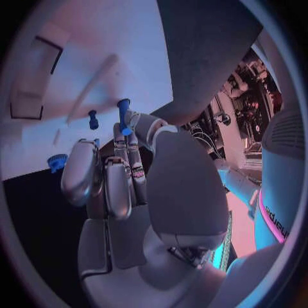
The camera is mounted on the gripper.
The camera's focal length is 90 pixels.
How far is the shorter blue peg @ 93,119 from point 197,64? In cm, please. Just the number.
18.6
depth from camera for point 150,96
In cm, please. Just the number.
15.3
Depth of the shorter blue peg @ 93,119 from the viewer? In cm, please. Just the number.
10.3
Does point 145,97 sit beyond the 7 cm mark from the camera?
Yes.
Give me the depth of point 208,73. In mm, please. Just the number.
139
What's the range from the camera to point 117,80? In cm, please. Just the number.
8.6
